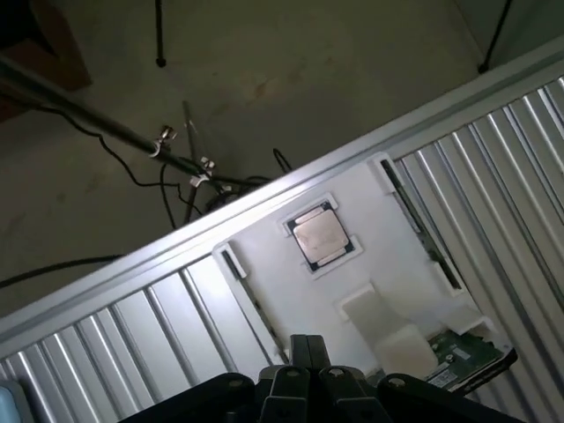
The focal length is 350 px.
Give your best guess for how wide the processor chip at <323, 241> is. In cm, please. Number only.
4.3
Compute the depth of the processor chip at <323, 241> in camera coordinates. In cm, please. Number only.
32.2
